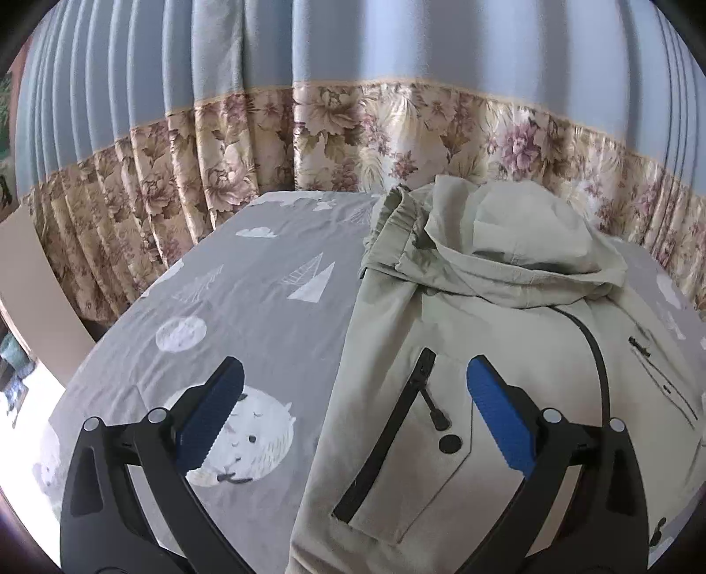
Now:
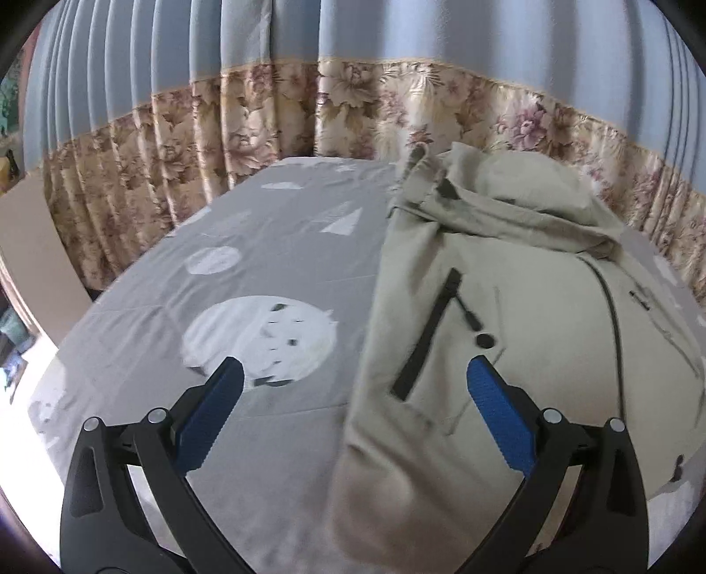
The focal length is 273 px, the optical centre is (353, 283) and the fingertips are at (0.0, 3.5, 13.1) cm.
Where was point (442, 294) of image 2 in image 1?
[407, 388]
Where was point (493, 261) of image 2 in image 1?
[474, 330]
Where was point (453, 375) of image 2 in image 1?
[409, 487]
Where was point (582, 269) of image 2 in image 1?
[575, 331]
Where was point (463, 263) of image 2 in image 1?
[437, 340]
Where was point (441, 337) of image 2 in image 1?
[401, 442]
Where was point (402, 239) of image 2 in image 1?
[370, 315]
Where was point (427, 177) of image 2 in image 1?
[403, 228]
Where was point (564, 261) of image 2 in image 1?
[556, 324]
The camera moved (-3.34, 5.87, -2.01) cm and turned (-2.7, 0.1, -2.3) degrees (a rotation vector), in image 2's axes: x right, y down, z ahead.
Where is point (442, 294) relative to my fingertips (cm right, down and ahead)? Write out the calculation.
In image 1: (407, 388)
Lens distortion: too large to triangulate
Depth by eye ≈ 20.2 cm
Right of the camera ≈ 6.9 cm
Down from the camera ≈ 0.8 cm
Offset = (right, down, depth) - fingertips = (6.9, 0.8, 20.2) - (0.0, 3.5, 13.1) = (6.9, -2.7, 7.1) cm
Between the fingers? no
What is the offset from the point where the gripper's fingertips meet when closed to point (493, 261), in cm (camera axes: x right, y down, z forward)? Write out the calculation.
In image 1: (474, 330)
Lens distortion: too large to triangulate
Depth by eye ≈ 24.7 cm
Right of the camera ≈ 14.1 cm
Down from the camera ≈ -2.3 cm
Offset = (right, down, depth) - fingertips = (14.1, -2.3, 24.7) - (0.0, 3.5, 13.1) = (14.1, -5.8, 11.6) cm
Between the fingers? no
